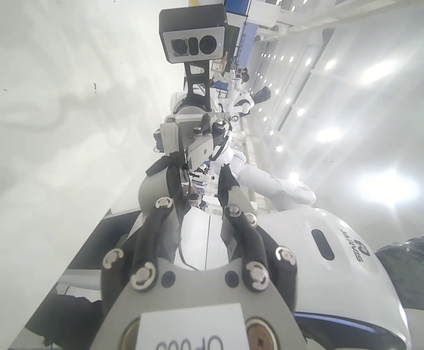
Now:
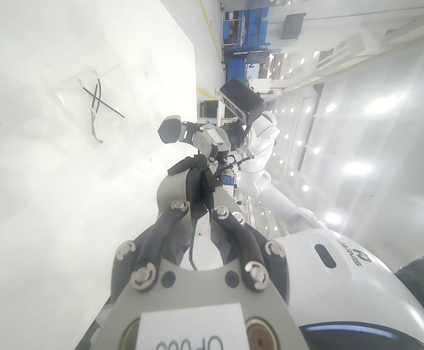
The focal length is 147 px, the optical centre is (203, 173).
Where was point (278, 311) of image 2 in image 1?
on the gripper
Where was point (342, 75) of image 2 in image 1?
[357, 22]
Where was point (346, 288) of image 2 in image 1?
[343, 284]
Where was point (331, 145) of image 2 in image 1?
[316, 108]
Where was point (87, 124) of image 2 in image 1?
out of view
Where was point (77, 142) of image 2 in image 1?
out of view
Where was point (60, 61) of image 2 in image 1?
out of view
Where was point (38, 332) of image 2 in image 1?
out of view
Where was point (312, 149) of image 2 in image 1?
[297, 110]
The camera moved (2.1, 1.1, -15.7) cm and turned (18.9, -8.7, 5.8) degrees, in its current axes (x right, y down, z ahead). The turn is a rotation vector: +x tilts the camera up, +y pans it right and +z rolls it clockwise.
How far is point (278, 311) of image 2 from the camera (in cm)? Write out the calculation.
Match in image 1: it moves with the camera, so can't triangulate
Depth by eye ~ 5.3 cm
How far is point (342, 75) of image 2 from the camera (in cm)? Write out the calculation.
Match in image 1: (357, 22)
Lens distortion: small
Without the rotation = (357, 22) rotated by (-18.9, 8.7, -5.8) degrees = (348, 72)
Parallax in x = 348 - 342 = 6 px, too small to triangulate
Depth by eye ~ 428.1 cm
